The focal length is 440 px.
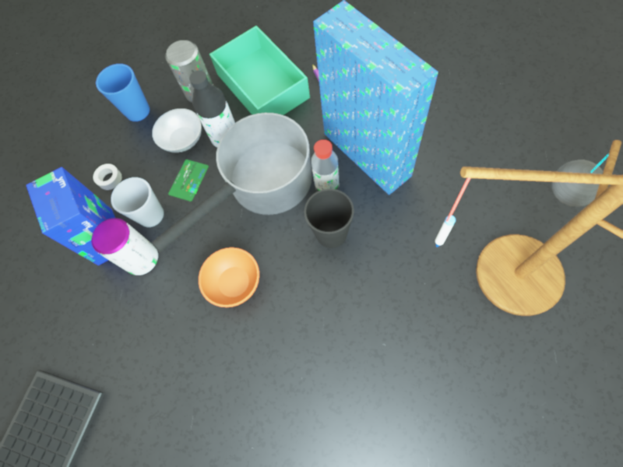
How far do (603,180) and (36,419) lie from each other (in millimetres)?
879

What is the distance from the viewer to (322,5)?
1046 millimetres

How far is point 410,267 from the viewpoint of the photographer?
78.3 cm

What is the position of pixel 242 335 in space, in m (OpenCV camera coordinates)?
(-0.121, 0.178, 0.763)

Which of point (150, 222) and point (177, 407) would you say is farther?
point (150, 222)

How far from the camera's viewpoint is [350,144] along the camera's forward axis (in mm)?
833

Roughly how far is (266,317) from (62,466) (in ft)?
1.297

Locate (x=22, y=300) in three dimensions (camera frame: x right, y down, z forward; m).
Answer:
(-0.545, 0.127, 0.823)

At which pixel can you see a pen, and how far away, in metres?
(445,230), 0.529 metres

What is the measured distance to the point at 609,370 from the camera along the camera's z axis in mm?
691

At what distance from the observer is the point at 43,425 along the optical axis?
2.353 feet

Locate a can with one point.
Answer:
[185, 64]

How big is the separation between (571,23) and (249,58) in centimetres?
72.0

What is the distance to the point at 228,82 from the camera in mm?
944

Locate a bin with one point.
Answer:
[260, 74]

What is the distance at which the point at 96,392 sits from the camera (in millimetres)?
733

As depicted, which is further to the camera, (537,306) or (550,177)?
(537,306)

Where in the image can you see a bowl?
(229, 277)

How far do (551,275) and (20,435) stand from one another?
3.029 feet

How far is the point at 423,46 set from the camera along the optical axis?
3.190 ft
